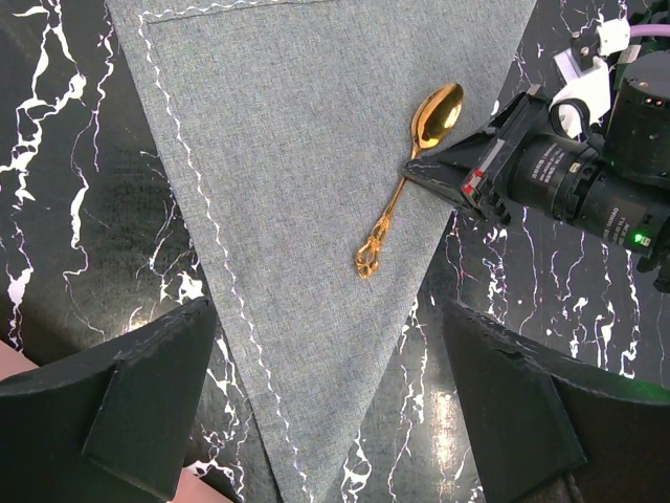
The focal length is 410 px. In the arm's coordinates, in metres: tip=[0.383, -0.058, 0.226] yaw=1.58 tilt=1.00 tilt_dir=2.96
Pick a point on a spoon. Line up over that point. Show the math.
Spoon: pixel (436, 115)
Spot straight below the gripper: (263, 301)
Error right in the image ≈ 0.152 m
Error up in the image ≈ 0.176 m
Image right, in the arm's axes = (cos(yaw), sin(yaw)) = (cos(1.58), sin(1.58)) = (-0.009, 1.000)
Image up, in the arm's axes = (-sin(yaw), cos(yaw)) = (-1.000, -0.009)
Move = error right * image right + error up * image up = 0.152 * (-0.009, 1.000) + 0.176 * (-1.000, -0.009) = (-0.177, 0.150) m
New position = tip + move = (0.383, -0.058) + (-0.177, 0.150) = (0.206, 0.092) m
Length of the move = sqrt((-0.177)^2 + 0.150^2) = 0.232 m
Already lined up (within 0.02 m)? 0.232 >= 0.02, so no
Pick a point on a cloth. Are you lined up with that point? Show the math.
Cloth: pixel (280, 104)
Spot straight below the gripper: (263, 301)
Error right in the image ≈ 0.009 m
Error up in the image ≈ 0.176 m
Image right, in the arm's axes = (cos(yaw), sin(yaw)) = (cos(1.58), sin(1.58)) = (-0.009, 1.000)
Image up, in the arm's axes = (-sin(yaw), cos(yaw)) = (-1.000, -0.009)
Move = error right * image right + error up * image up = 0.009 * (-0.009, 1.000) + 0.176 * (-1.000, -0.009) = (-0.176, 0.007) m
New position = tip + move = (0.383, -0.058) + (-0.176, 0.007) = (0.207, -0.051) m
Length of the move = sqrt((-0.176)^2 + 0.007^2) = 0.176 m
Lined up (within 0.02 m)? 0.176 >= 0.02, so no
